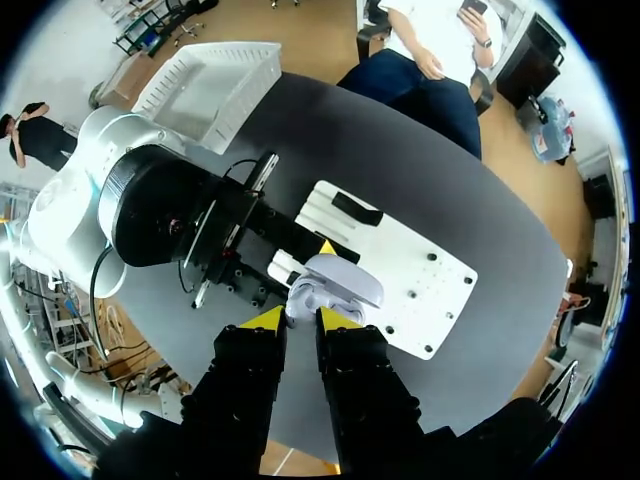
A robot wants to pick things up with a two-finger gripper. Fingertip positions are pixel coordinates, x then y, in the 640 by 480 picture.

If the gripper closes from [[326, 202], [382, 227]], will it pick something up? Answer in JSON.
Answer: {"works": true}

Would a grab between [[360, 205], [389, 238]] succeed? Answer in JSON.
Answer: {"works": false, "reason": "slips"}

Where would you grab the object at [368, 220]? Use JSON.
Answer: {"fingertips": [[348, 225], [362, 198]]}

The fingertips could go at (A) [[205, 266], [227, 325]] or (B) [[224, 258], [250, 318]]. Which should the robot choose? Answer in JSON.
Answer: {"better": "A", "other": "misses"}

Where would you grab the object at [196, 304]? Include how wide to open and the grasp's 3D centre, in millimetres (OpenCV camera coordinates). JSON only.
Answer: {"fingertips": [[205, 286], [225, 307]], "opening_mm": 28, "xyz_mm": [-84, 57, 173]}

